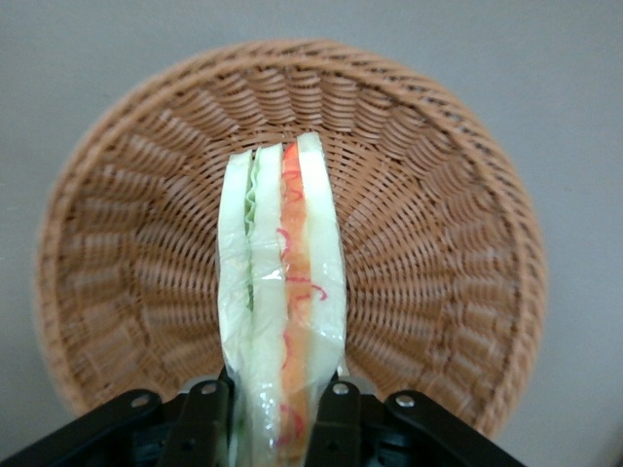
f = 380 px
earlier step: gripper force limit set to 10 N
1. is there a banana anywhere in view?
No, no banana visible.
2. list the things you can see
wrapped sandwich, wicker basket, black gripper jaws, grey surface
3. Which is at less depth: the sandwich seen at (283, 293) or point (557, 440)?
That's the sandwich seen at (283, 293).
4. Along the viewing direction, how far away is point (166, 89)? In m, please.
The depth is 0.195 meters.
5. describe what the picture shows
A black two-jaw gripper is at a plastic-wrapped sandwich with orange and green filling, over a round brown wicker basket on a plain grey surface.
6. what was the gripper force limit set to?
10 N
